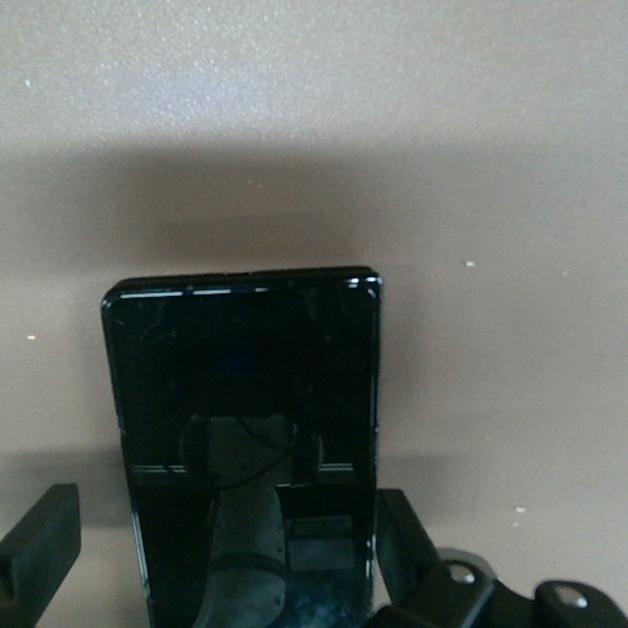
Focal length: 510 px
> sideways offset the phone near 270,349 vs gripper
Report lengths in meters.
Right: 0.012 meters.
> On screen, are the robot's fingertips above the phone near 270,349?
No.
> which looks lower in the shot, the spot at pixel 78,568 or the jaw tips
The spot at pixel 78,568.
